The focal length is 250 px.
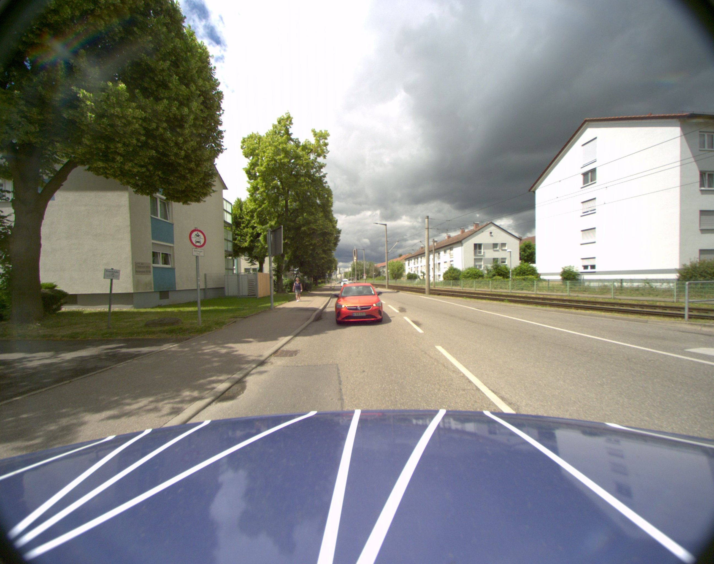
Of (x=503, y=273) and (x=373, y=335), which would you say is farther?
(x=503, y=273)

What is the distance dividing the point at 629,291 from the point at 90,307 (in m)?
31.2

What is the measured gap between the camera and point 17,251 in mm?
7356

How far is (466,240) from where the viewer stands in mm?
46183

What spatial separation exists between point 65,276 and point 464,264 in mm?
48130

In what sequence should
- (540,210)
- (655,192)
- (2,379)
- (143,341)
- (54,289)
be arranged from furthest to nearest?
(540,210)
(655,192)
(54,289)
(143,341)
(2,379)

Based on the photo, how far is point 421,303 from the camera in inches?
640

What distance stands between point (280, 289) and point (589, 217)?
30.1 m

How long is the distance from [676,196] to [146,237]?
3338cm

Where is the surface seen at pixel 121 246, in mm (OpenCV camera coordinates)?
(-11127, -1804, 11767)

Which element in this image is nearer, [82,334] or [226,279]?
[82,334]

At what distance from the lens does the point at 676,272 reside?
52.1 ft

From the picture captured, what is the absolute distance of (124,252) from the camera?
11.8 meters

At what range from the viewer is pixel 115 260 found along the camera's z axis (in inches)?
464

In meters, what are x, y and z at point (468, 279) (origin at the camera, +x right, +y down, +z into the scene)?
(15.00, -0.77, 34.16)

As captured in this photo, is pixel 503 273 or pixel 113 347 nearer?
pixel 113 347

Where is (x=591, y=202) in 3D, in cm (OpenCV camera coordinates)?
(2173, -769, 2339)

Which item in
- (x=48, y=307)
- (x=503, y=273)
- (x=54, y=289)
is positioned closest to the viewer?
(x=48, y=307)

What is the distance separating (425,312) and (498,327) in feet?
13.9

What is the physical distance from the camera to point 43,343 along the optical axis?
6.71 meters

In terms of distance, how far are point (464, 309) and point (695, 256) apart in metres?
19.0

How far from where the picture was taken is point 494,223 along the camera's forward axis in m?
46.4

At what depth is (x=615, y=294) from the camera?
1541cm
